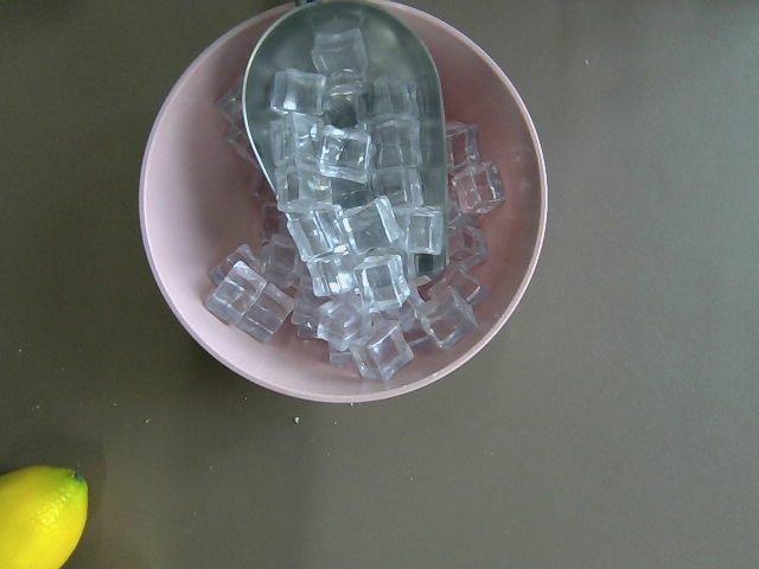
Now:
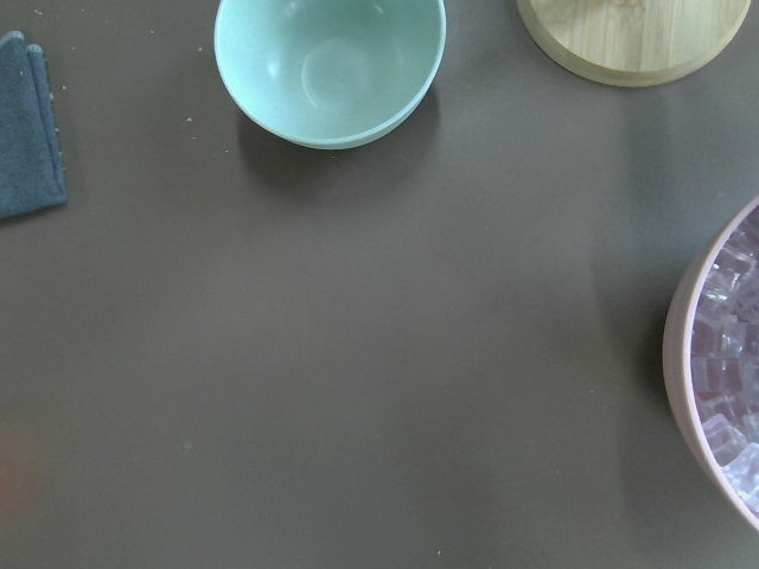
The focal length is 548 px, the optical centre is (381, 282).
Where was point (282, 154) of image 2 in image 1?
out of view
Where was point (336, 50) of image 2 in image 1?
out of view
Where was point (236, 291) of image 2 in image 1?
out of view
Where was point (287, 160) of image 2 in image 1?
out of view
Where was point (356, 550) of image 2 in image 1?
out of view
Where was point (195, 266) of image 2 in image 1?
out of view
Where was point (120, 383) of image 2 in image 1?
out of view
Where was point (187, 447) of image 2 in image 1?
out of view
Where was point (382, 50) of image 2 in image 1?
out of view
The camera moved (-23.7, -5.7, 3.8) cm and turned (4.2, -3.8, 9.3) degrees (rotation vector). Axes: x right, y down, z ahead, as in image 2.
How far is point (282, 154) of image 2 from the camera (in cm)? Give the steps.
In image 1: out of view, so can't triangulate
Depth by eye ≈ 36.9 cm
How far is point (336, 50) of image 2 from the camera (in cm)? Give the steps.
In image 1: out of view, so can't triangulate
Depth by eye ≈ 36.0 cm
